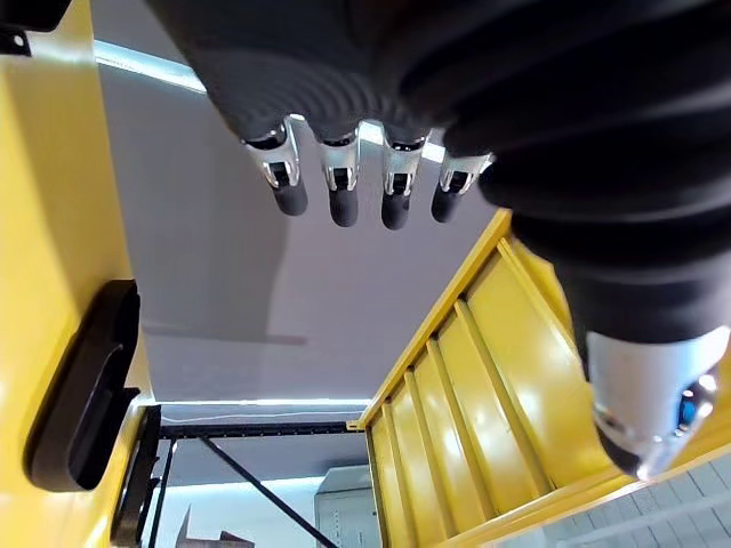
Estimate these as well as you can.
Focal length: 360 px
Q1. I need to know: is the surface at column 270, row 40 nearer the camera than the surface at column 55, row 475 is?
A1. Yep.

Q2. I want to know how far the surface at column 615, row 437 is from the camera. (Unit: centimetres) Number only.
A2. 8.2

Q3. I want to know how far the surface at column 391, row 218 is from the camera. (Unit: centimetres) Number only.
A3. 18.3

